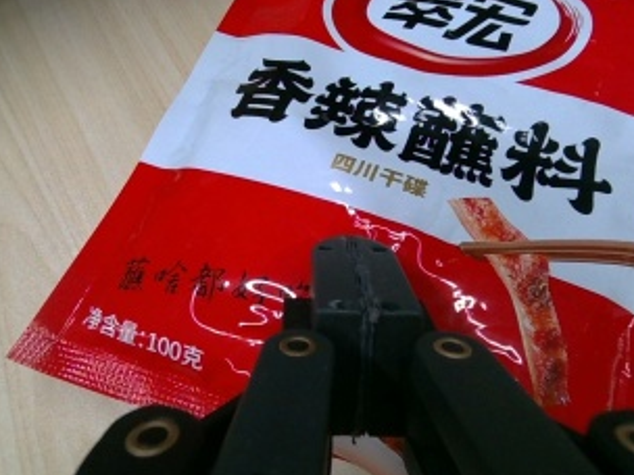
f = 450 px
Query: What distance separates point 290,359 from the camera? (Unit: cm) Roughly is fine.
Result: 7 cm
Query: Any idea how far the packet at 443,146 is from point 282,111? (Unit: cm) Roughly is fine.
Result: 5 cm
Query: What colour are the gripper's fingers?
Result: Black
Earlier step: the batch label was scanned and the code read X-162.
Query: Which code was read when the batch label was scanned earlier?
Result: X-162
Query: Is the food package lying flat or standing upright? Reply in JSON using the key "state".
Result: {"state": "lying flat"}
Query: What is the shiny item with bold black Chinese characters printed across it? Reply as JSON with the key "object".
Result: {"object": "seasoning packet"}
